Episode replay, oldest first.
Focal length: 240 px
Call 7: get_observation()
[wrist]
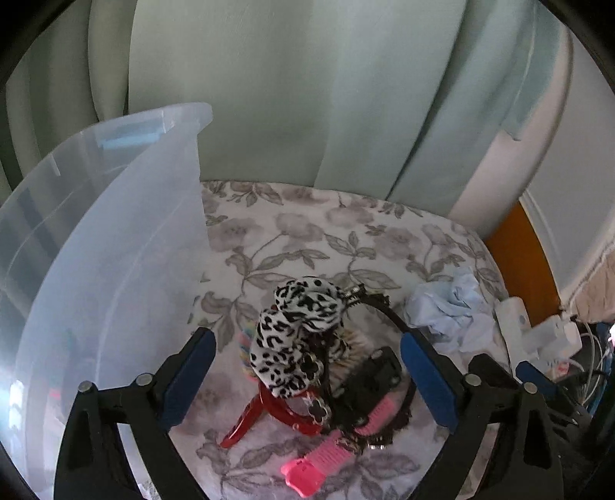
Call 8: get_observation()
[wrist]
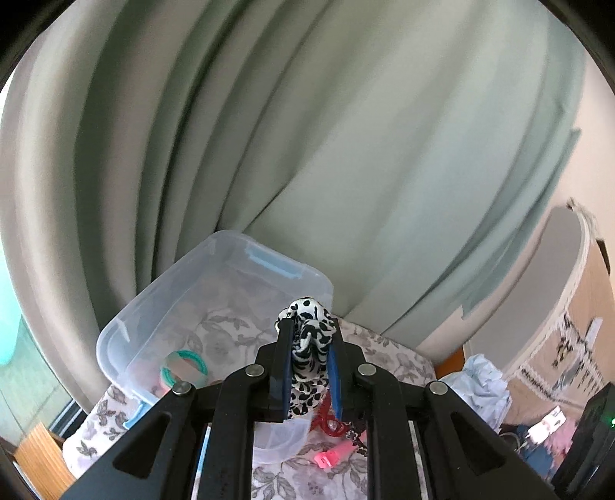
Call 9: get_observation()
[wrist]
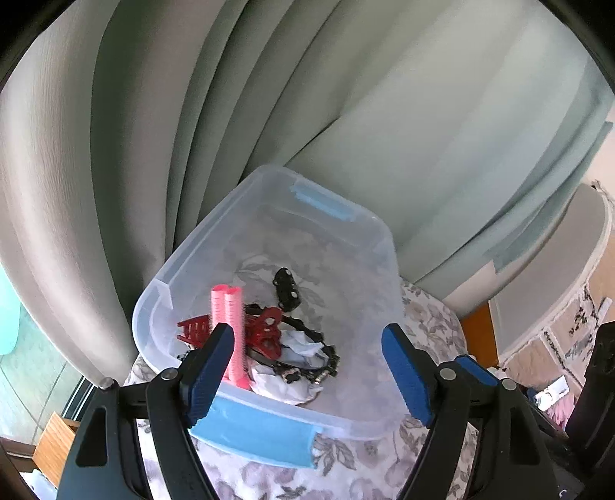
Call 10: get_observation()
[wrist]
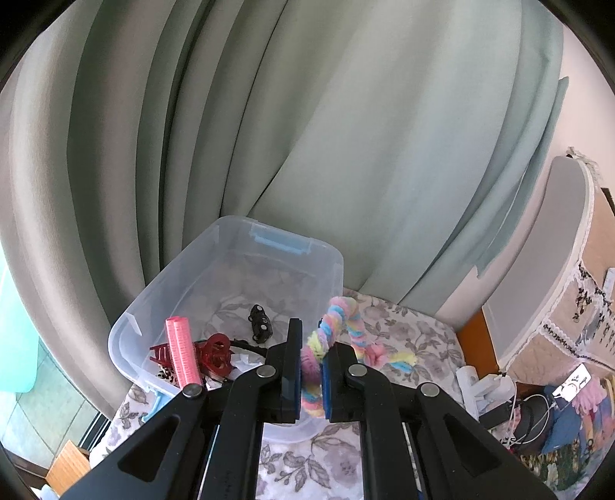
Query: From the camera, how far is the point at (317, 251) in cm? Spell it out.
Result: Thirty-six centimetres.
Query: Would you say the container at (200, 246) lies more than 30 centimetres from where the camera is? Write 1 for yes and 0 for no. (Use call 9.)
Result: 0
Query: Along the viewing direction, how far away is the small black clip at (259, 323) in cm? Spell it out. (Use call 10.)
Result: Thirty-eight centimetres.
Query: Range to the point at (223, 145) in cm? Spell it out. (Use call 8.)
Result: Thirty-two centimetres.
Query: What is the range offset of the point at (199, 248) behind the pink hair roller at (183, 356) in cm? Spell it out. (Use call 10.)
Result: Twelve centimetres.
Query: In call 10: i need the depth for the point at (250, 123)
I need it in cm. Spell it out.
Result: Thirty-two centimetres.
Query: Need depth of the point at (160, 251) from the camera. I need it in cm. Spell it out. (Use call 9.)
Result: Twenty-three centimetres.
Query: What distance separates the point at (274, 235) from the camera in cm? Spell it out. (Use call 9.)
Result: Forty-four centimetres.
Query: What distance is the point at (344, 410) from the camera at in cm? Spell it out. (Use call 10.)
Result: Seven centimetres.
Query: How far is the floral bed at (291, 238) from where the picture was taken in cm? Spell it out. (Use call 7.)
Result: Twenty-seven centimetres.
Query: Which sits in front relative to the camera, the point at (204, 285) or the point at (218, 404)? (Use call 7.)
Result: The point at (218, 404).
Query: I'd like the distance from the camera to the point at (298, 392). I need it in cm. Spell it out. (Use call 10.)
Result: Seven centimetres.
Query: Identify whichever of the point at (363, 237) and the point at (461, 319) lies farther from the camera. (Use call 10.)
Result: The point at (461, 319).
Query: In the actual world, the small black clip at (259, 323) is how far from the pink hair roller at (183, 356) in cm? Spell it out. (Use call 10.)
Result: Twenty-one centimetres.
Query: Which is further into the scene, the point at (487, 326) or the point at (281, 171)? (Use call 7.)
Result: The point at (281, 171).
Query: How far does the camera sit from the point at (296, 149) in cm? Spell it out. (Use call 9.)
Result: Thirty-five centimetres.
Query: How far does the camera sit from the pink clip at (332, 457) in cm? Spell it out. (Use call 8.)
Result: Twenty-six centimetres.
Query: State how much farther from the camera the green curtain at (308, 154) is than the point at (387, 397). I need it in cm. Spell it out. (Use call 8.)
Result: Thirty-three centimetres.
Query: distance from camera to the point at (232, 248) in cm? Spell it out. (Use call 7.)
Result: Twenty-five centimetres.
